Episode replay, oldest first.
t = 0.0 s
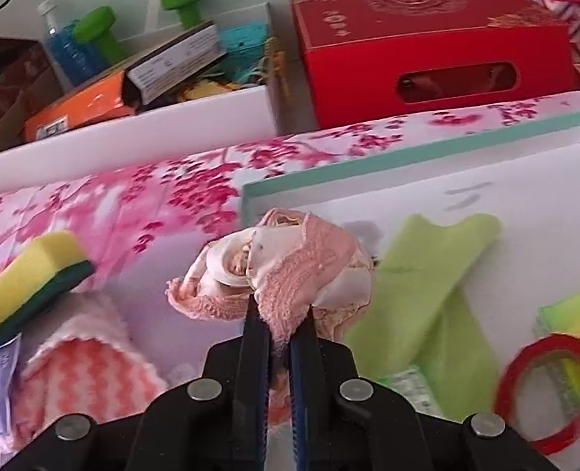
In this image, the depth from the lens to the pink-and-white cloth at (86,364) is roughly 22.5 cm.
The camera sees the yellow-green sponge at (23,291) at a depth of 21.5 cm.
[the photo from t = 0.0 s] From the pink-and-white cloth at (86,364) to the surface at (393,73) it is 39.4 cm.
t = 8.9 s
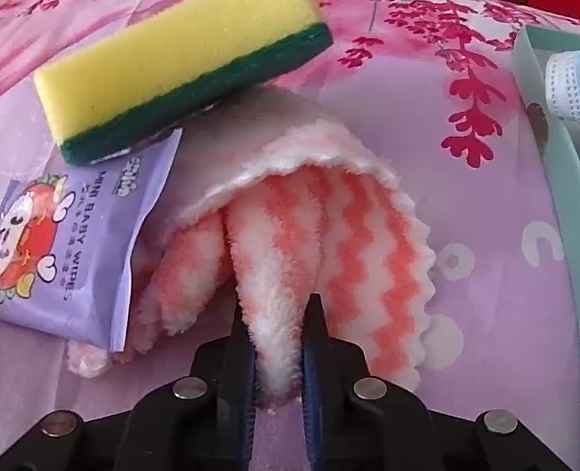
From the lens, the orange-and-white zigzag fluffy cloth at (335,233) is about 13.5 cm away.
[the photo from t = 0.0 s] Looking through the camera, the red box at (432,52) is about 41.2 cm away.
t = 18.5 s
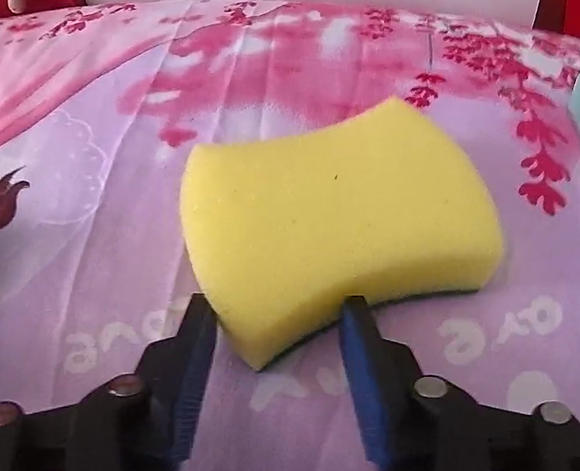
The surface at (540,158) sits 17.4 cm from the camera.
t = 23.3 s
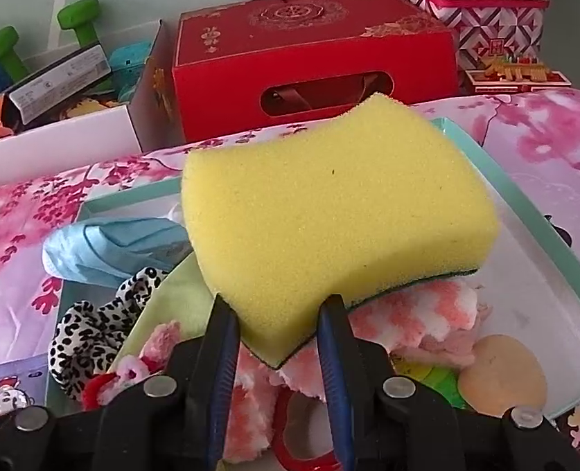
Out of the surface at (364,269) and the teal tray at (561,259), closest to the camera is the surface at (364,269).
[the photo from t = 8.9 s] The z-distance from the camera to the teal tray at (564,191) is 14.0 cm.
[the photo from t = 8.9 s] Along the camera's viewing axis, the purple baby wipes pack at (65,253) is 11.5 cm out.
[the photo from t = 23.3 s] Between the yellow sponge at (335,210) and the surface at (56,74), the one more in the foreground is the yellow sponge at (335,210).
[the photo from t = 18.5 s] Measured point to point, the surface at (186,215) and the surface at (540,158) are 15.9 cm apart.
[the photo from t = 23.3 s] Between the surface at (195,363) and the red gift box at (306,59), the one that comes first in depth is the surface at (195,363).
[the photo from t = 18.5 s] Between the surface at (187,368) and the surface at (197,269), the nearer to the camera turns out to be the surface at (187,368).
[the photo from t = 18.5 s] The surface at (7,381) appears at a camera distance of 12.2 cm.
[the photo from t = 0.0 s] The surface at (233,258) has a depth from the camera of 12.6 cm.
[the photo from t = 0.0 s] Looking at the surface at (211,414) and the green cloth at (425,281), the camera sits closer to the surface at (211,414).
